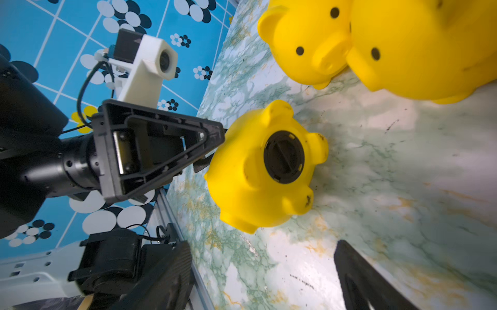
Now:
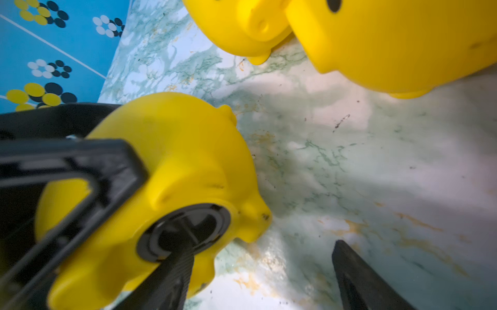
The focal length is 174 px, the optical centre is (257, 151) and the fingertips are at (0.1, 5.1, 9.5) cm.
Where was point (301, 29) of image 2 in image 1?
[355, 65]
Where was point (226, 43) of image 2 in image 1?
[300, 78]
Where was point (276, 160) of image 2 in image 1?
[337, 157]
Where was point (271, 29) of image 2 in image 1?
[334, 66]
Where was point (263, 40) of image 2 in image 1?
[328, 73]
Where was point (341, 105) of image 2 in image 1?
[391, 112]
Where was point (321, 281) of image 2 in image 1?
[378, 244]
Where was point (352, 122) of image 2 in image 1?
[401, 124]
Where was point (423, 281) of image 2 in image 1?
[467, 240]
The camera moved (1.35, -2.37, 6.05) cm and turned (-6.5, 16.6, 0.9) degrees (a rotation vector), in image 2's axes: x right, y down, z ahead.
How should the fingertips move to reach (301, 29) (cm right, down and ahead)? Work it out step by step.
Same point in image 1: (355, 65)
Lens distortion: small, but non-square pixels can throw off triangulation
Estimated depth ≈ 8.1 cm
Right of the camera ≈ 2.0 cm
Down from the camera ≈ -5.3 cm
Offset = (right, down, depth) - fingertips = (2.0, -5.3, 8.1) - (0.1, 5.1, 9.5) = (1.9, -10.4, -1.4) cm
Would closing now pinch that exact spot? no
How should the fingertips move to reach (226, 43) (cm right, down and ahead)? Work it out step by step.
Same point in image 1: (300, 78)
Lens distortion: small
With the camera's turn undone = (300, 78) rotated by (6.5, -16.6, -0.9) degrees = (248, 56)
Disparity in x = 248 - 226 = 22 px
Pixels from centre = 248 - 257 = -9 px
Depth = (focal length * move right - pixels from centre * move ahead) / disparity = (174 * 1.35 - (-9) * 6.05) / 22 = (234.9 - (-54.45)) / 22 = 289.35 / 22 = 13.2 cm
Right of the camera ≈ -2.4 cm
Down from the camera ≈ -7.8 cm
Offset = (right, down, depth) - fingertips = (-2.4, -7.8, 13.2) - (0.1, 5.1, 9.5) = (-2.5, -12.9, 3.7) cm
Would closing now pinch that exact spot? no
